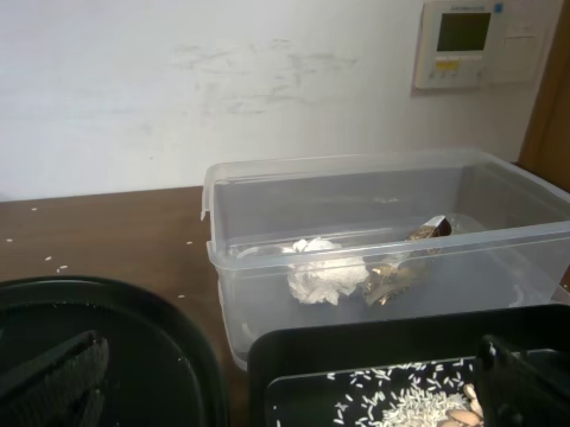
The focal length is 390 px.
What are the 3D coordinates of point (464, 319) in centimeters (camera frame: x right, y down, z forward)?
(14.3, 8.5, 30.4)

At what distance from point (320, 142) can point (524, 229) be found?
1.256ft

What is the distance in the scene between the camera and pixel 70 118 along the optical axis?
1.790 feet

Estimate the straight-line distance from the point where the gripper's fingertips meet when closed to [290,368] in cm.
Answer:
22.1

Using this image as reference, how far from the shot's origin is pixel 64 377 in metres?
0.078

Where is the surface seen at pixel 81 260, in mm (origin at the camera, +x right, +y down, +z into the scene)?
(-236, 54, 446)

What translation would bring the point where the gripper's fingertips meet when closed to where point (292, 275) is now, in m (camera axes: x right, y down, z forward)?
(0.005, 0.011, 0.188)

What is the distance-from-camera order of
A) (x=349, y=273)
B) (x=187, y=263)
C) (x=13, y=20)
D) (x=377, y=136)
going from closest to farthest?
(x=349, y=273) → (x=187, y=263) → (x=13, y=20) → (x=377, y=136)

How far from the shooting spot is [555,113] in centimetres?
66.5

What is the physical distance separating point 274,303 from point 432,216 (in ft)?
0.953

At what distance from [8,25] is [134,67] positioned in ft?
0.499

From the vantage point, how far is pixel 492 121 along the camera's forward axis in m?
0.675

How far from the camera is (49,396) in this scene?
0.241 ft

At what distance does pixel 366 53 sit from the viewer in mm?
579

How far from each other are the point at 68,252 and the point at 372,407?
1.259 feet

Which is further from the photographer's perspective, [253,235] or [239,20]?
[239,20]

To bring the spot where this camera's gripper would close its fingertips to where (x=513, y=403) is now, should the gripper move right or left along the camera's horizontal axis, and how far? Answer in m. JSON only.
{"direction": "right", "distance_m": 0.047}

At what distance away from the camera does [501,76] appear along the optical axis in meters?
0.636

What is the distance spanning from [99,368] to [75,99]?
54.5 centimetres

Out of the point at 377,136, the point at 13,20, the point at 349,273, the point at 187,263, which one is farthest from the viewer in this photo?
the point at 377,136

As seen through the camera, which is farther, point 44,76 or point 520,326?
point 44,76

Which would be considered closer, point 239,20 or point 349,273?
point 349,273

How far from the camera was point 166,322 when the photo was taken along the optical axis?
332 mm

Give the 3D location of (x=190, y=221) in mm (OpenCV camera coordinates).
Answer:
(-129, 11, 529)

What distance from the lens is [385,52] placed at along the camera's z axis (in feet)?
1.913

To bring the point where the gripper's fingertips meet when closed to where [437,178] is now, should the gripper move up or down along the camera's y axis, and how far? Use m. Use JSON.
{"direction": "up", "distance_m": 0.077}

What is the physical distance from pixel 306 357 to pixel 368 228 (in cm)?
23.0
